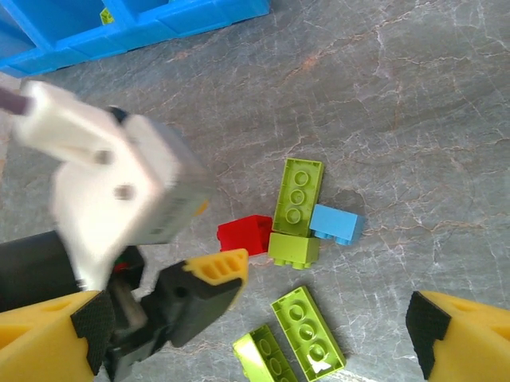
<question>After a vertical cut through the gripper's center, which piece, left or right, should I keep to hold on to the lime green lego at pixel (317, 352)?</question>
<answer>Right.</answer>
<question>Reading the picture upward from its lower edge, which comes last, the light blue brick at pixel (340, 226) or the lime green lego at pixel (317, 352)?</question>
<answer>The light blue brick.</answer>
